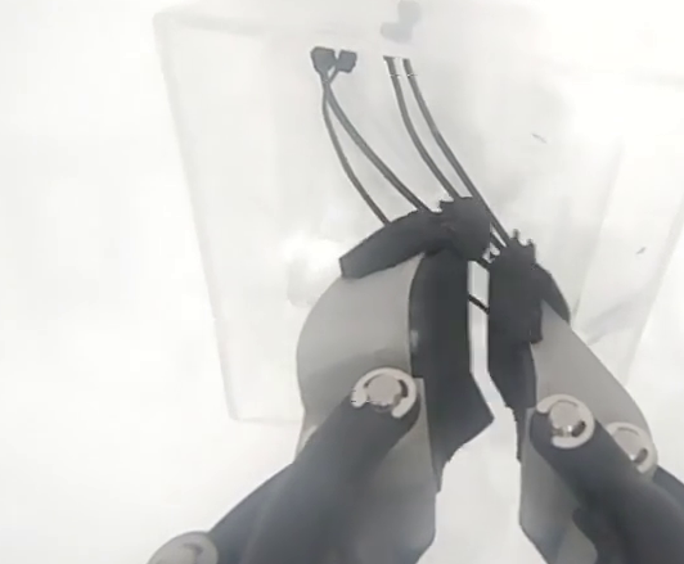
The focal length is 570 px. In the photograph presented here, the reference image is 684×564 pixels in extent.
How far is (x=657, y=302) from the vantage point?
6.09 inches

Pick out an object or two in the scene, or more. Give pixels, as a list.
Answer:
- clear box (228, 321)

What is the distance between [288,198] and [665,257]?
0.107 m

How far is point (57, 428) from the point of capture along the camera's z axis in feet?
0.785

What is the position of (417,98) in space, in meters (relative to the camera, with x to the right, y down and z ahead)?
(0.020, -0.045, 0.139)

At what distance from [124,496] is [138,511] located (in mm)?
10

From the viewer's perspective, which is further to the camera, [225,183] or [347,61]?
[225,183]

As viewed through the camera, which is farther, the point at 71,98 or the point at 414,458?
the point at 71,98

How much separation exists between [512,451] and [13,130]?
0.588 ft

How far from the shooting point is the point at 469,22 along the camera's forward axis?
0.126 metres

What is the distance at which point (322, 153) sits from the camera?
0.154m

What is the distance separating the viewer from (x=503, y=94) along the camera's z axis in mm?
133

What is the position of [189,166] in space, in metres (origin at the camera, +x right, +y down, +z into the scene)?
(-0.036, -0.031, 0.165)

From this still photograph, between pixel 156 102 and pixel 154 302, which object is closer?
pixel 156 102

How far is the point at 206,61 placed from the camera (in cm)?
14.7

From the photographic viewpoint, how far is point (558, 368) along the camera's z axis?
10.1 cm

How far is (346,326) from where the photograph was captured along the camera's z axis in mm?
116

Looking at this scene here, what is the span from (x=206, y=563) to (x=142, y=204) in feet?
0.376
